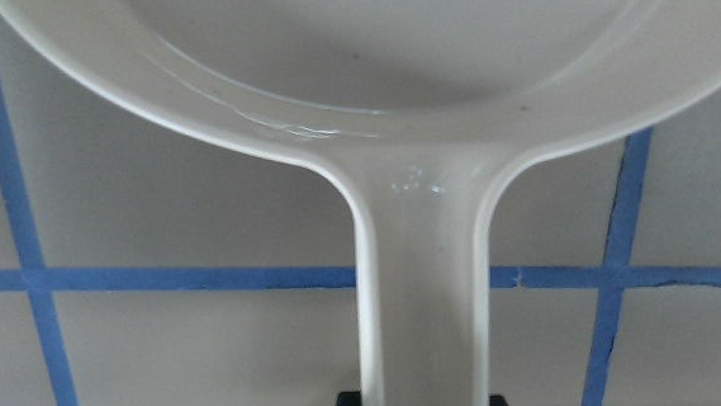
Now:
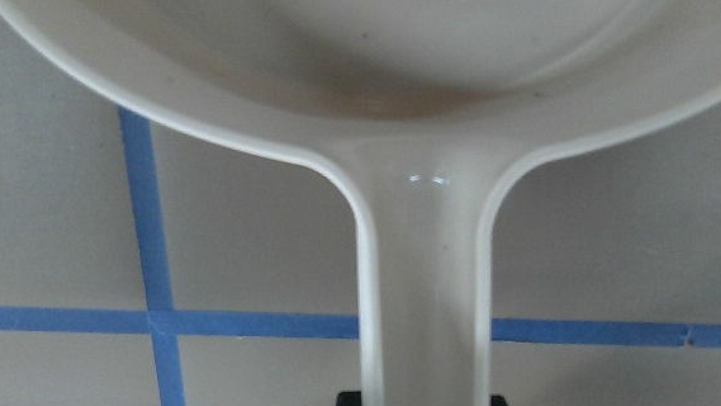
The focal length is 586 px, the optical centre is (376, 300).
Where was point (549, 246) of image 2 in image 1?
hidden
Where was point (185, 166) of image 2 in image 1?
[44, 132]
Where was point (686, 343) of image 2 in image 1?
[518, 284]
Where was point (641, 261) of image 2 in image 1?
hidden
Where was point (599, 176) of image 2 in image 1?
hidden
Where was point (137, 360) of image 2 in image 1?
[17, 317]
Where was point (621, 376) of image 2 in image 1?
hidden
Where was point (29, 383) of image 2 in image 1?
out of view
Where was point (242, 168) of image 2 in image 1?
[97, 132]
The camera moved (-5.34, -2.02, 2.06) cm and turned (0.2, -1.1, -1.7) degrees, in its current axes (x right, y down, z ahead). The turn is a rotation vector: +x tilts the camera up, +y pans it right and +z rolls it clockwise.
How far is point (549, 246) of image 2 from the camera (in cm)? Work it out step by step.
Same point in image 1: hidden, so can't triangulate
Depth by eye: about 21.1 cm
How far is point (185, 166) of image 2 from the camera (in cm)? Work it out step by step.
Same point in image 1: (44, 132)
Lens distortion: small
Corrected for the turn = (44, 132) rotated by (-0.2, 1.1, 1.7) degrees = (64, 126)
Disparity in x = 64 - 185 = -121 px
Pixels from centre = 64 - 376 = -312 px
Depth = (focal length * move right - pixels from centre * move ahead) / disparity = (586 * (-5.34) - (-312) * 2.06) / (-121) = (-3129.24 - (-642.72)) / (-121) = -2486.52 / (-121) = 20.5 cm
